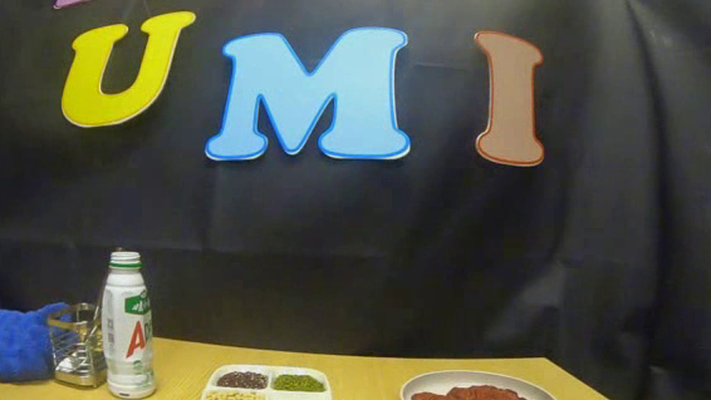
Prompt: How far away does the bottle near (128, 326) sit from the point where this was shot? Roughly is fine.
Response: 40 cm.

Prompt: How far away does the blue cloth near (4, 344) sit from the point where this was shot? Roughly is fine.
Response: 36 cm.

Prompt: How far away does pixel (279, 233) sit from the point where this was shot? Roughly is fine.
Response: 67 cm.

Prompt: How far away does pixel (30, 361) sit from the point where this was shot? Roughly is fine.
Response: 37 cm.

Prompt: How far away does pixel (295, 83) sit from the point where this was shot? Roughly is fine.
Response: 70 cm.

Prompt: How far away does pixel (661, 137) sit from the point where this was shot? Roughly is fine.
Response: 69 cm.

